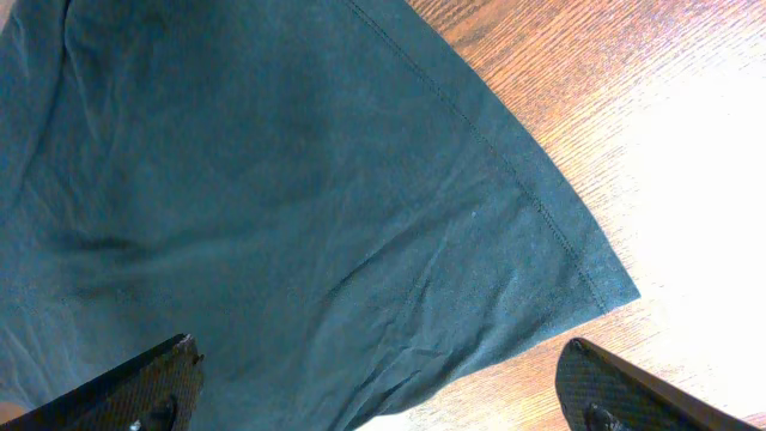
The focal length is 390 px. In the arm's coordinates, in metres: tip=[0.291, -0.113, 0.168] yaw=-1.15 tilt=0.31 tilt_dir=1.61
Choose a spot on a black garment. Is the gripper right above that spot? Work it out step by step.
Black garment: pixel (283, 193)
Where the gripper would land: (459, 187)
Offset right in the image ~ -0.134 m
Offset up in the image ~ -0.016 m
Image right, in the arm's axes = (cos(yaw), sin(yaw)) = (cos(-1.15), sin(-1.15)) = (0.408, -0.913)
Image up, in the arm's axes = (-sin(yaw), cos(yaw)) = (0.913, 0.408)
Move = offset right * image right + offset up * image up = -0.134 * (0.408, -0.913) + (-0.016) * (0.913, 0.408) = (-0.069, 0.116) m
Target = tip + move = (0.291, -0.113) + (-0.069, 0.116) = (0.222, 0.003) m
Distance to move = sqrt((-0.069)**2 + 0.116**2) = 0.135 m
Lined up (within 0.02 m)? 0.135 >= 0.02, so no
